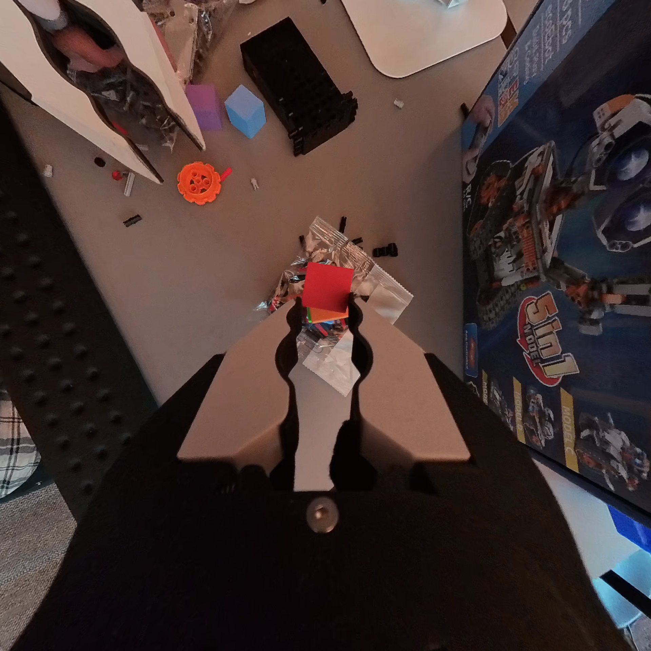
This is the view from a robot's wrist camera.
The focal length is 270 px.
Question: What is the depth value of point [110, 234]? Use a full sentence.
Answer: The camera sees point [110, 234] at a depth of 262 mm.

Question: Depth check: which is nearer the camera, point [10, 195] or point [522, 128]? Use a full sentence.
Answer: Measured from the camera, the closer of point [10, 195] and point [522, 128] is point [522, 128].

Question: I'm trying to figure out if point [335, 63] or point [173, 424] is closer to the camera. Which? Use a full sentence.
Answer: Of the two, point [335, 63] and point [173, 424], the one nearest the camera is point [173, 424].

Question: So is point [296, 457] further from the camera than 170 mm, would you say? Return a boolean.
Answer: true

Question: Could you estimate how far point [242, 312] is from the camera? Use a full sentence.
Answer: The distance between the camera and point [242, 312] comes out to 273 mm.

